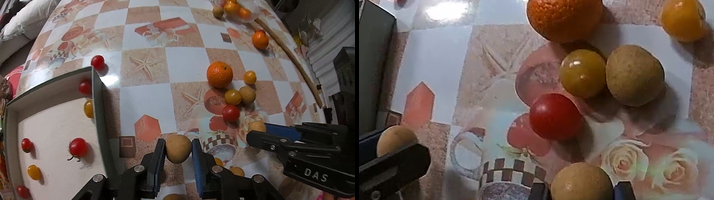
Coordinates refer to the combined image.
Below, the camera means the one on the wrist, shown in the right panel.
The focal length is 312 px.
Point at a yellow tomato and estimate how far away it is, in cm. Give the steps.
Position in the image: (582, 73)
Edge pixels: (583, 48), (583, 100)
Size in pixels = 100 - 48 = 52 px
Actual size ≈ 2.3 cm
Distance from the camera = focal length * actual size / size in pixels = 312 * 2.3 / 52 = 13.8 cm
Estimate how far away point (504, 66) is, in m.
0.171
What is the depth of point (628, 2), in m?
0.154
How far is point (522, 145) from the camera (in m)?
0.159
